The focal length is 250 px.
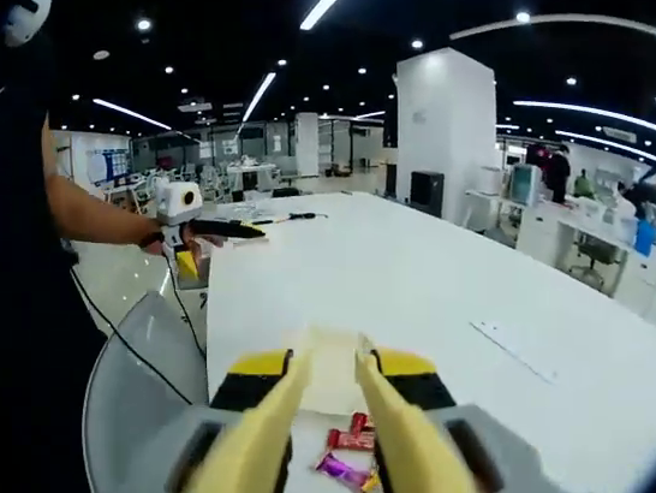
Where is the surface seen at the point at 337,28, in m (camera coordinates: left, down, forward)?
(-0.094, -2.676, 2.247)

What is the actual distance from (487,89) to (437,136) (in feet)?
3.85

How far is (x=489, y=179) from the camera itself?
7.335ft

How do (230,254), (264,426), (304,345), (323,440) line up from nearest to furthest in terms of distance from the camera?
1. (264,426)
2. (323,440)
3. (304,345)
4. (230,254)

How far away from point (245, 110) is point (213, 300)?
20.717ft

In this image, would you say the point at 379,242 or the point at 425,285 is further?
the point at 379,242

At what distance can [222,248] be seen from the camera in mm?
961

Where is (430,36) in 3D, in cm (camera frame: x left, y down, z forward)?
(-125.0, -256.9, 210.7)

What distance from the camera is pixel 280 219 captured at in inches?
52.04

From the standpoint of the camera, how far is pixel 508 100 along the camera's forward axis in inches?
140.20

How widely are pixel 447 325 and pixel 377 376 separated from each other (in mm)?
530

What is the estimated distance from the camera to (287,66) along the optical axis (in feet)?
11.40

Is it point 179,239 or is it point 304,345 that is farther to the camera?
point 304,345

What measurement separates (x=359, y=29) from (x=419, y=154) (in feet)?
6.09

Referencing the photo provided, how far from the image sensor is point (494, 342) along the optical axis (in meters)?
0.45

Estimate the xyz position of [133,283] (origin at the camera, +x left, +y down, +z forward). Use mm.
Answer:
(2197, 430, 2226)

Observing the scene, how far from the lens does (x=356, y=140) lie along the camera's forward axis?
5.52m

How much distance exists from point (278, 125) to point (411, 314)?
21.115ft

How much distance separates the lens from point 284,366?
88 millimetres

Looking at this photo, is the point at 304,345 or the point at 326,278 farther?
the point at 326,278

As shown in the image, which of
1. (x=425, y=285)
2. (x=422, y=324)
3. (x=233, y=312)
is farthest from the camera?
(x=425, y=285)

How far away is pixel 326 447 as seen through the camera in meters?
0.28

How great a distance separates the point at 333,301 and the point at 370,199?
1.32 m
